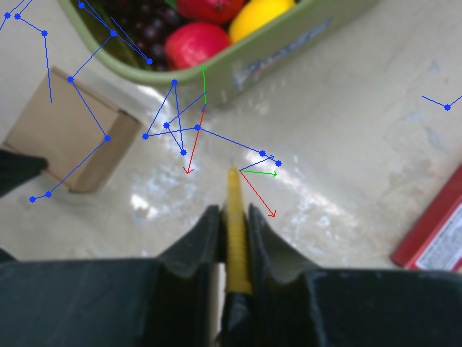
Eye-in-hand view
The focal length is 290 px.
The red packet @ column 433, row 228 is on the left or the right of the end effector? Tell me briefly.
Right, as far as I can tell.
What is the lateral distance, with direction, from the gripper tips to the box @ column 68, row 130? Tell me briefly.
Best guess: 19.1 centimeters left.
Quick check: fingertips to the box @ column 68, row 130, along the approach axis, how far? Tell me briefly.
About 16.6 centimeters along the axis.
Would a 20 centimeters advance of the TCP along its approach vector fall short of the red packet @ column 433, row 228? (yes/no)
No
